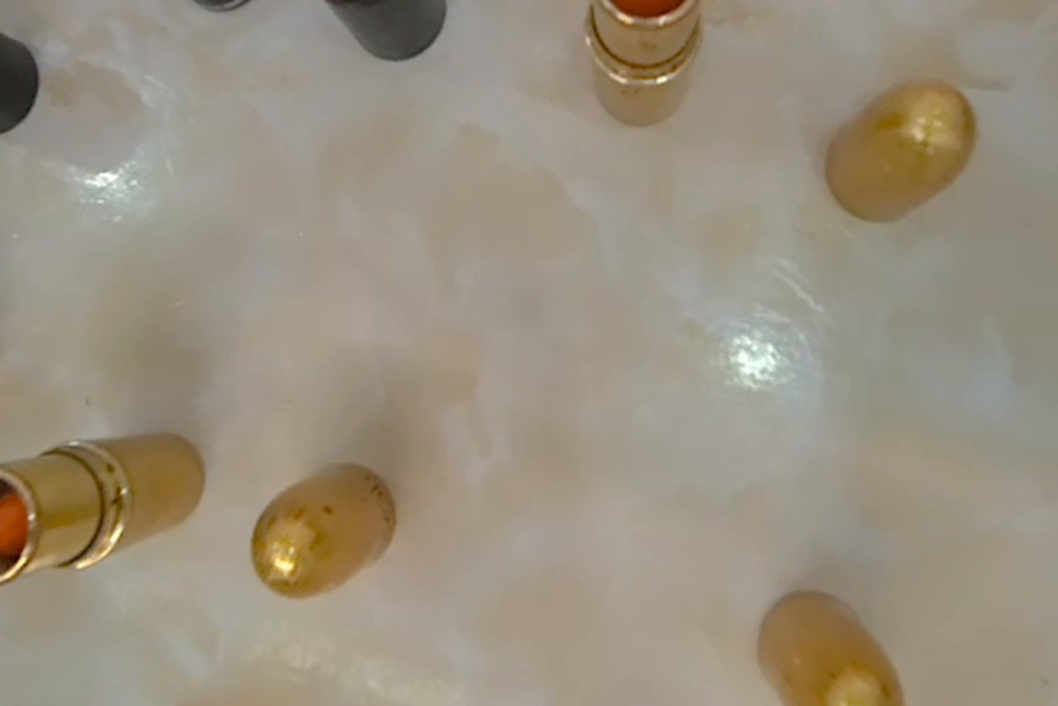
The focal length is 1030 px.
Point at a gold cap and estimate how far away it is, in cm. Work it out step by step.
Location: (903, 148)
Opposite edges: (871, 103), (931, 195)
Size in the image = sqrt((931 - 871)^2 + (195 - 103)^2) = 110 px
True size: about 1.7 cm
Distance from the camera = focal length * true size / size in the image = 1030 * 1.7 / 110 = 15.9 cm
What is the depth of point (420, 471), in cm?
20.2
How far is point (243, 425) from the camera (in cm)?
20.8
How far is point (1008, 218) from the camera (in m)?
0.194
